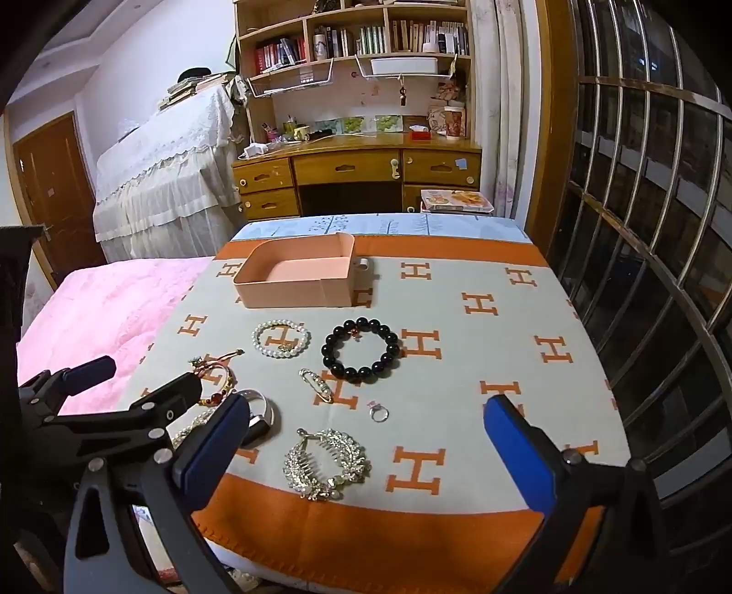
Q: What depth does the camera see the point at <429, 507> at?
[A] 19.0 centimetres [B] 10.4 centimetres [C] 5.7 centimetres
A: A
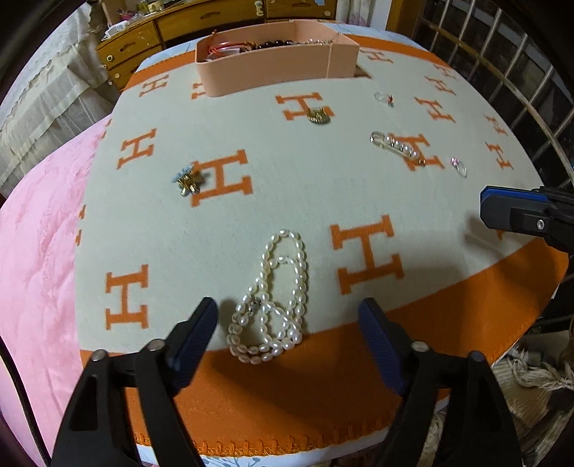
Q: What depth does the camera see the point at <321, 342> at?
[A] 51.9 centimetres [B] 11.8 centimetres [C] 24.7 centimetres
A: B
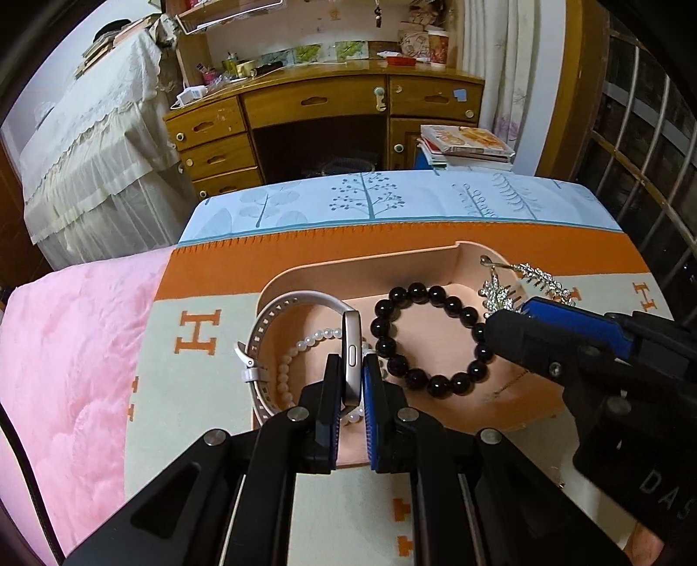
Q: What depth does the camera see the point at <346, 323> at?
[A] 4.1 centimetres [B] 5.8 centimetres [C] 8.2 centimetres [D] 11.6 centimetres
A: D
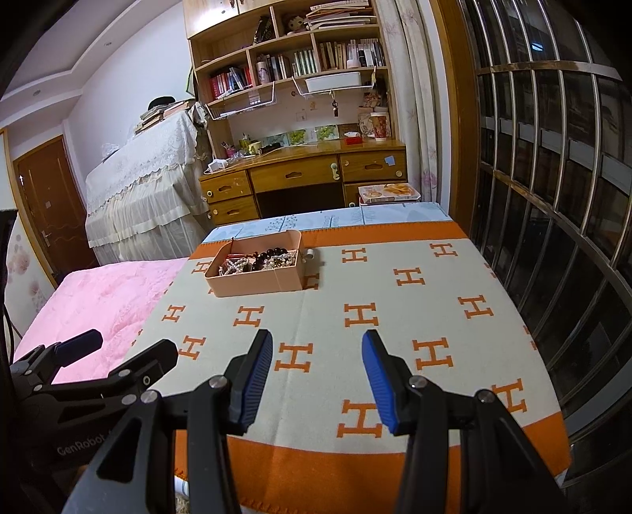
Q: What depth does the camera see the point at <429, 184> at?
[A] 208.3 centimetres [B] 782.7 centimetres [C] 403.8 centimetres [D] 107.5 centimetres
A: D
